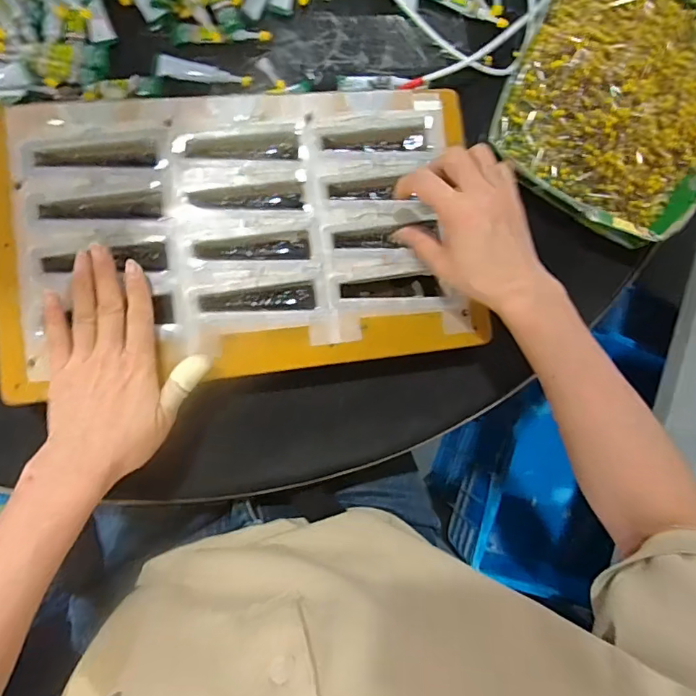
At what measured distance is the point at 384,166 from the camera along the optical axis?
427mm

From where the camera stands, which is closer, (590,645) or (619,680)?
(619,680)

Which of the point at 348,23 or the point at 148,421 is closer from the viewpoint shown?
the point at 148,421

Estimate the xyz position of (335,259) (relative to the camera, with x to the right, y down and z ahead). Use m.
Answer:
(-0.011, -0.075, 0.422)

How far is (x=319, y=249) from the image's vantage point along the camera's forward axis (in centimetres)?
42.0

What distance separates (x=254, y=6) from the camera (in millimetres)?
449

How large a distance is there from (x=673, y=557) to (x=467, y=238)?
0.776ft

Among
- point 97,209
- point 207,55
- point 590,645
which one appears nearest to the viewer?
point 590,645

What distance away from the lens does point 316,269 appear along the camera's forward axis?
417 mm

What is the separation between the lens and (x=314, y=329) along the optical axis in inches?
16.20

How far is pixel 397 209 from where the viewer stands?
0.432 meters

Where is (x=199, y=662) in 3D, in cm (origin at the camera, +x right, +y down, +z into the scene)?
(-6.5, 13.6, 22.9)

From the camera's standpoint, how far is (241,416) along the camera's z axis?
452 mm

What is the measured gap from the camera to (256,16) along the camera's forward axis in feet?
1.485

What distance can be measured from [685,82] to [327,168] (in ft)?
1.185

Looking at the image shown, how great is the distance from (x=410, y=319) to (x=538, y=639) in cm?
23.8

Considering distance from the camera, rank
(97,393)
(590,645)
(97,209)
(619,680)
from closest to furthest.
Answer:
1. (619,680)
2. (590,645)
3. (97,393)
4. (97,209)

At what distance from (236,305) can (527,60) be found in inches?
14.37

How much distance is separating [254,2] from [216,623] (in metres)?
0.487

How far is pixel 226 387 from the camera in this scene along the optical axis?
45.1cm

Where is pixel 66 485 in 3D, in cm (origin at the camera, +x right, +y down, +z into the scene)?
(-17.7, 8.6, 32.6)

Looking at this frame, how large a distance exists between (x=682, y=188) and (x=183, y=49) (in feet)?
1.595

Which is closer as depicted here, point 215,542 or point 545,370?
point 545,370
